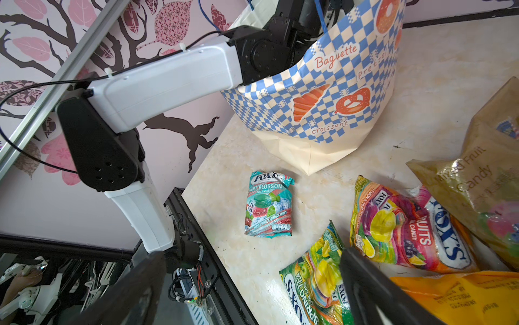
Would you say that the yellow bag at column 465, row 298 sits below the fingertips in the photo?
Yes.

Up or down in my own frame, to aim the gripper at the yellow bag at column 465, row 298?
Down.

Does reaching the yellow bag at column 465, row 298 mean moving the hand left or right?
Right.

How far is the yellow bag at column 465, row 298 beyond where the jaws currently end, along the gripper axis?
0.041 m.

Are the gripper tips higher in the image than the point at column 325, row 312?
Yes.

